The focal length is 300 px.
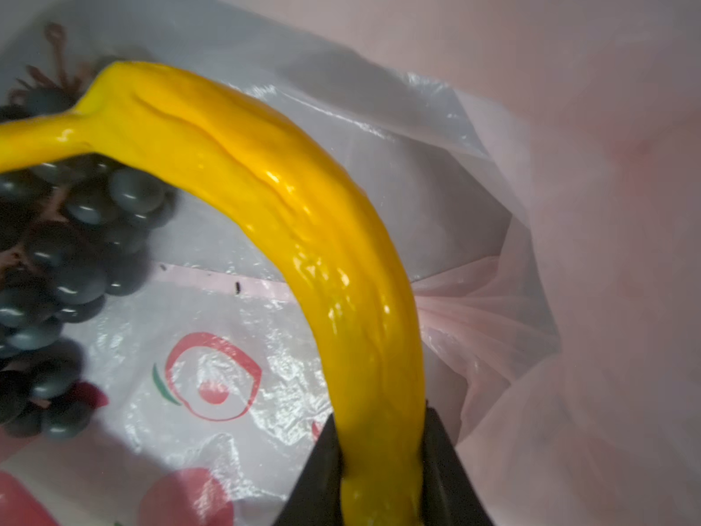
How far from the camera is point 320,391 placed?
168 mm

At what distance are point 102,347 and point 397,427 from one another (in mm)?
175

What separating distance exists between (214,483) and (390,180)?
7.22 inches

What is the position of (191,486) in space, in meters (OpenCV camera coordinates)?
(-0.086, 0.115, 0.178)

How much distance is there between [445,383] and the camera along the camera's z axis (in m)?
0.163

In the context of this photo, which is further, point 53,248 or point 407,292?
point 53,248

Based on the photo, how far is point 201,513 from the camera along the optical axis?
178 millimetres

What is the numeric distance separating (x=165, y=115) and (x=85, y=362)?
0.167 metres

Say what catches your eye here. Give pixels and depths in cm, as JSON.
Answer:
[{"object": "banana", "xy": [302, 219], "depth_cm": 6.5}]

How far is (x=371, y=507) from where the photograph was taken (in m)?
0.075

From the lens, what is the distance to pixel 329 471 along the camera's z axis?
75 mm

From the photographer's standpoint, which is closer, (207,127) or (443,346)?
(207,127)

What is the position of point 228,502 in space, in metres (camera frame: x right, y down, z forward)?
(-0.067, 0.124, 0.177)

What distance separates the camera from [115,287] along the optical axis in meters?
0.153

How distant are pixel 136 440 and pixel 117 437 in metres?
0.010

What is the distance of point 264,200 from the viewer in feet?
0.214

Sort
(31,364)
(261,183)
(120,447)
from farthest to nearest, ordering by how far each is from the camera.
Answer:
1. (120,447)
2. (31,364)
3. (261,183)

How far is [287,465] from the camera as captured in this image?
173mm
